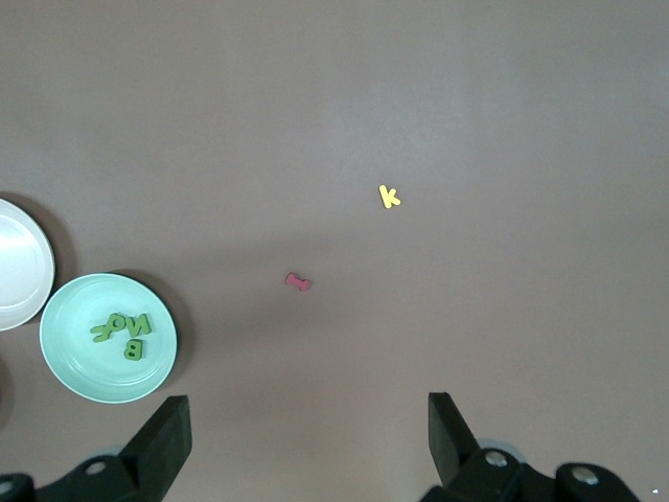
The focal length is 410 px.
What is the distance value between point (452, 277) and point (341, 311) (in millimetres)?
172

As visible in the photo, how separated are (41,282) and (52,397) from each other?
189 mm

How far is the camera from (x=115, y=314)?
596mm

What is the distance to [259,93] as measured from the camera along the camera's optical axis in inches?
21.86

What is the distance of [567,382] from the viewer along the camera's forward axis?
63.0cm

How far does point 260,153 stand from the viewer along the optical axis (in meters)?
0.57

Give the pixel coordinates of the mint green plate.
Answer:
(73,370)

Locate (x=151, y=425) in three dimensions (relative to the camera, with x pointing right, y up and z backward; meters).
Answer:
(-0.058, -0.053, -0.124)

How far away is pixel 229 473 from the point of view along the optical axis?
652mm

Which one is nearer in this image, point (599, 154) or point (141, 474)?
point (141, 474)

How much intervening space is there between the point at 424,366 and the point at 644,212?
15.51 inches

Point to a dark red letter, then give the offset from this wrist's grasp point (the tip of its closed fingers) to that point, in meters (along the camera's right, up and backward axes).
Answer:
(298, 280), offset (-0.045, 0.019, -0.430)

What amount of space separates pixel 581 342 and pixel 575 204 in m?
0.21

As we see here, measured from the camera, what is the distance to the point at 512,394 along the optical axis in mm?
633

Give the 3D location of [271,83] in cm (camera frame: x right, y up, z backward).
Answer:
(-9.0, 23.3, -55.3)

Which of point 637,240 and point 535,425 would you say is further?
point 535,425

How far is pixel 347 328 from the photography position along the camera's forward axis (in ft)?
2.01

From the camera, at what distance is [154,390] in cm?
62.5

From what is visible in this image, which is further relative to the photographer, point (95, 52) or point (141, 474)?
point (95, 52)
